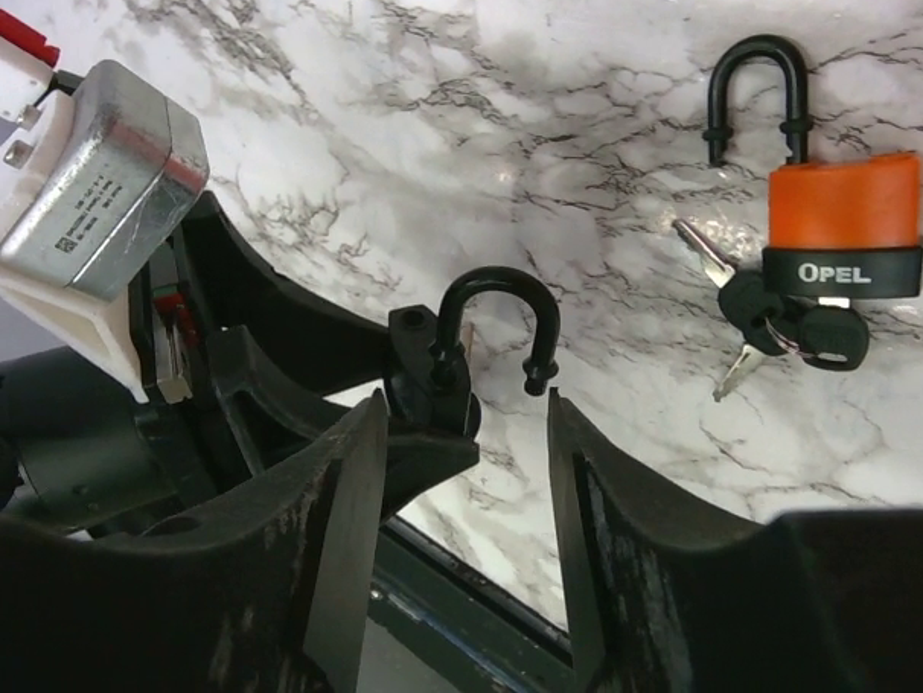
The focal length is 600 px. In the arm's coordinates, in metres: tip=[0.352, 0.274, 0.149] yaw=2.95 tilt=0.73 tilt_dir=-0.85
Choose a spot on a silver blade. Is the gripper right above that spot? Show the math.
Silver blade: at (719, 267)
Where the gripper would land: (662, 262)
Error right in the image ≈ 0.023 m
Error up in the image ≈ 0.002 m
Image right, in the arm's axes = (cos(yaw), sin(yaw)) = (cos(2.95), sin(2.95)) = (-0.982, 0.190)
Image up, in the arm's axes = (-sin(yaw), cos(yaw)) = (-0.190, -0.982)
Move = error right × image right + error up × image up = 0.023 × (-0.982, 0.190) + 0.002 × (-0.190, -0.982) = (-0.023, 0.002) m
Goal = tip + move = (0.352, 0.274) + (-0.023, 0.002) = (0.329, 0.276) m
Length of the move = √((-0.023)² + 0.002²) = 0.023 m
Lined up (within 0.02 m)? 0.023 ≥ 0.02, so no
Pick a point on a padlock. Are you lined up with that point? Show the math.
Padlock: at (844, 220)
Where the gripper would land: (662, 262)
Error right in the image ≈ 0.063 m
Error up in the image ≈ 0.033 m
Image right, in the arm's axes = (cos(yaw), sin(yaw)) = (cos(2.95), sin(2.95)) = (-0.982, 0.190)
Image up, in the arm's axes = (-sin(yaw), cos(yaw)) = (-0.190, -0.982)
Move = error right × image right + error up × image up = 0.063 × (-0.982, 0.190) + 0.033 × (-0.190, -0.982) = (-0.068, -0.020) m
Goal = tip + move = (0.352, 0.274) + (-0.068, -0.020) = (0.284, 0.254) m
Length of the move = √((-0.068)² + (-0.020)²) = 0.071 m
Lined up (within 0.02 m)? 0.071 ≥ 0.02, so no
